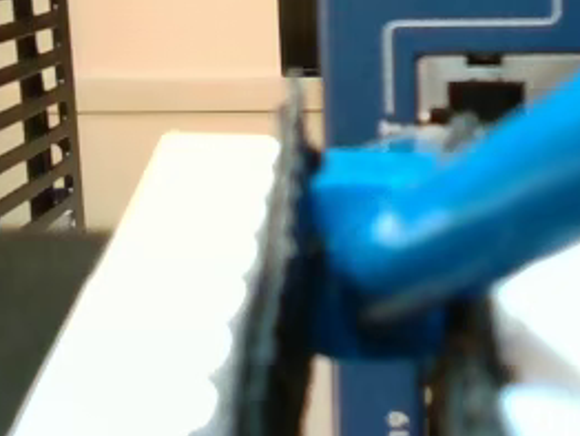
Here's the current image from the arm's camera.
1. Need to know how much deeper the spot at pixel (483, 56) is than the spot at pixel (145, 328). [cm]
4.8 cm
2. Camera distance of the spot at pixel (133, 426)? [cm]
7.5 cm
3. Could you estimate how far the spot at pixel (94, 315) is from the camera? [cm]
8.6 cm
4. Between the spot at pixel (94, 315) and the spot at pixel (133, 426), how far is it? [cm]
1.3 cm
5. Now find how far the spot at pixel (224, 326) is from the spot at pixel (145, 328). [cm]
0.5 cm
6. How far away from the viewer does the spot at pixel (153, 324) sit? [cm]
8.5 cm
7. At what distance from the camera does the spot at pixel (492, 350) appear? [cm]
8.2 cm
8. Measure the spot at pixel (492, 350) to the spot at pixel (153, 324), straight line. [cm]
2.1 cm
